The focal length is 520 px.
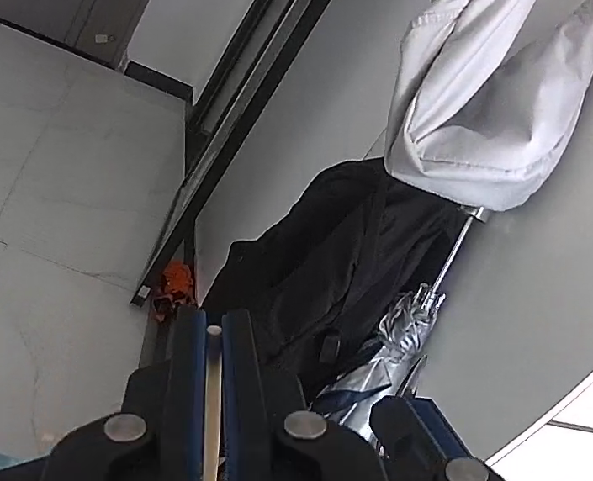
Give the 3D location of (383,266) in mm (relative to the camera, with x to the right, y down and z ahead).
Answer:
(91, 28, 535)

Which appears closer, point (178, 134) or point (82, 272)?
point (82, 272)

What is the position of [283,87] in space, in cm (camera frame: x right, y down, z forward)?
(-2.8, -37.5, 124.7)

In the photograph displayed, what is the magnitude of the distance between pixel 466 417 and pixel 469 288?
14.0 cm

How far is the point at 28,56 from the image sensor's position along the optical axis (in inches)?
75.52

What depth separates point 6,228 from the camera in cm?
116.3

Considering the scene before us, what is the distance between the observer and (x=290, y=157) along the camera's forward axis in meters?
1.09

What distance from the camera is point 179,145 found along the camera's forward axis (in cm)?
206.3

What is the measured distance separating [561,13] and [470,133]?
0.671 feet

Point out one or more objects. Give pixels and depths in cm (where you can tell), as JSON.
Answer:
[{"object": "white bag", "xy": [487, 79]}, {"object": "black jacket", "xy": [317, 264], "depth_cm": 54.4}]

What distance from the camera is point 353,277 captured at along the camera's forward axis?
1.723ft

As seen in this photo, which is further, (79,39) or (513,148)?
(79,39)

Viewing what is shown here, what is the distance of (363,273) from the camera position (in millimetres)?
526

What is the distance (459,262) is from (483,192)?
12.0 cm

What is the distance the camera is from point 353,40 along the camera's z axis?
998 mm

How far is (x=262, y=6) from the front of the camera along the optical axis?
2000 mm

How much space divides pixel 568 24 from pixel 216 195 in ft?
3.59

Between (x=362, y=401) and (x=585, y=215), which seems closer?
(x=585, y=215)
